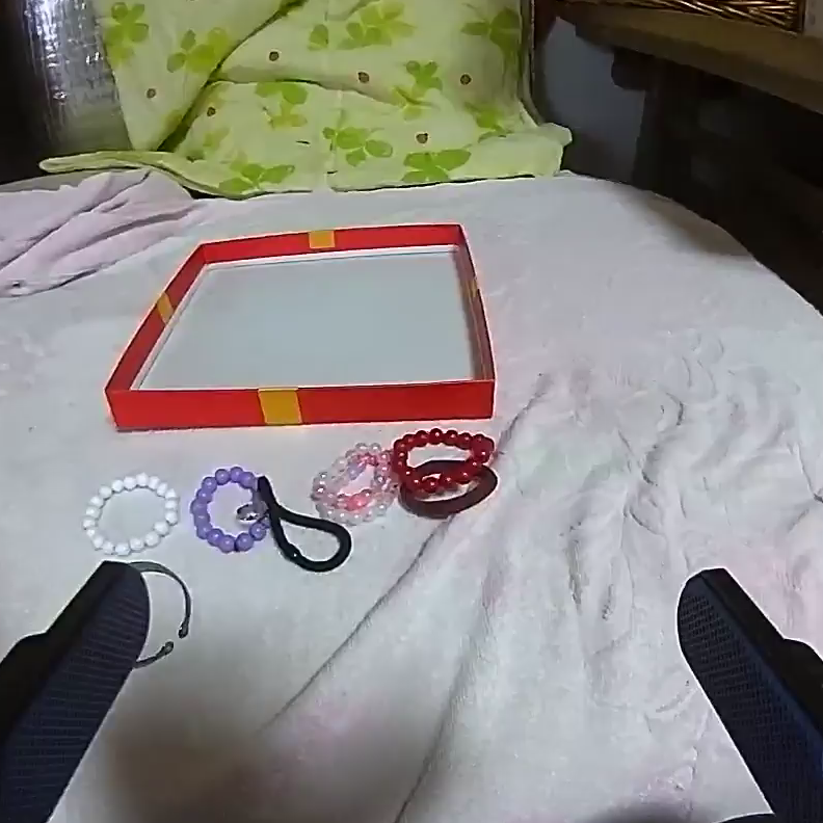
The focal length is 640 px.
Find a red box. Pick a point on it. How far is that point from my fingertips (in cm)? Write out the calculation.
Where the fingertips would meet: pixel (414, 556), depth ≈ 12.9 cm
Red box: pixel (140, 410), depth ≈ 40.3 cm
Ahead = object depth - fingertip depth = 40.3 - 12.9 = 27.4 cm
Right of the fingertips ≈ -18.2 cm
Down from the fingertips ≈ -1.6 cm
Straight-line distance = √(ahead² + right² + down²) = √(27.4² + (-18.2)² + (-1.6)²) = 32.9 cm
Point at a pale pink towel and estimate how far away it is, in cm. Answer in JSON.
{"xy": [25, 242], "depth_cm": 68.7}
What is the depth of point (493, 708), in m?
0.258
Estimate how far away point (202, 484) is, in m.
0.367
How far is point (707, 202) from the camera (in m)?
1.101
